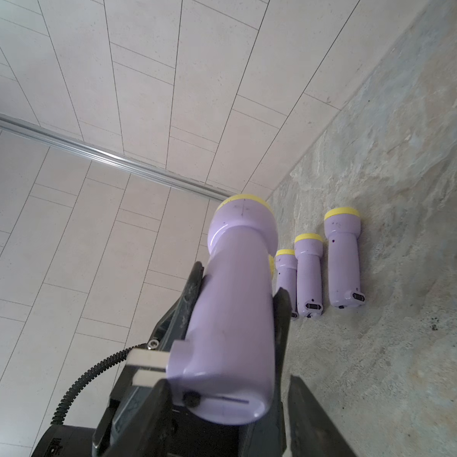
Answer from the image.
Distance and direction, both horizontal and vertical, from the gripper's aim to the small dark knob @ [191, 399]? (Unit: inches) 0.5 in left, 0.0 in down.
